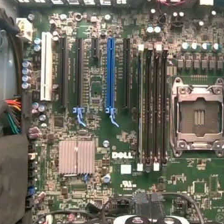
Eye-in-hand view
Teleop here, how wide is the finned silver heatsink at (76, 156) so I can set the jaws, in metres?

roughly 0.045 m

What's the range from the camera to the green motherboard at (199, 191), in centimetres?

Its depth is about 32.5 cm.

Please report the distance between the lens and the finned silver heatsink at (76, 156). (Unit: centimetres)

I'd say 31.5 cm.

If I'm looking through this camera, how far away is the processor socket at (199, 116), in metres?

About 0.324 m.

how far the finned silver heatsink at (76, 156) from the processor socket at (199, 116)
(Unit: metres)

Roughly 0.167 m in a straight line.

